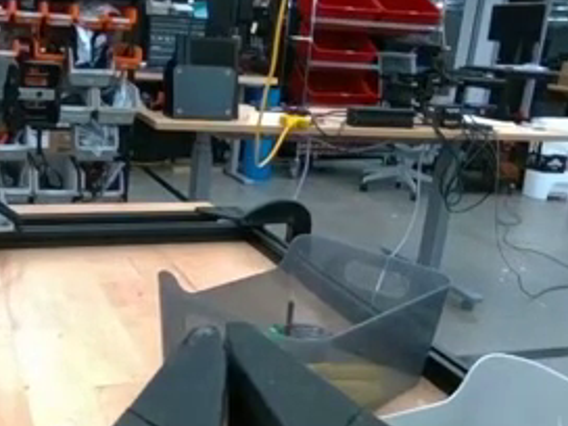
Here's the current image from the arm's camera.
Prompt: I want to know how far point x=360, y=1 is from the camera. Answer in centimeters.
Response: 454.4 centimeters

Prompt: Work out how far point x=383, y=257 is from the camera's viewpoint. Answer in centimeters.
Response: 58.4 centimeters

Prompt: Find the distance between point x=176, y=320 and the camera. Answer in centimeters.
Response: 51.5 centimeters

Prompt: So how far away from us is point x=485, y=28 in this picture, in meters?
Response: 5.862 meters

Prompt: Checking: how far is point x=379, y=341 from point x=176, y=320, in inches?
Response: 5.9 inches

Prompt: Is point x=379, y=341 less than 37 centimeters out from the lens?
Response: No

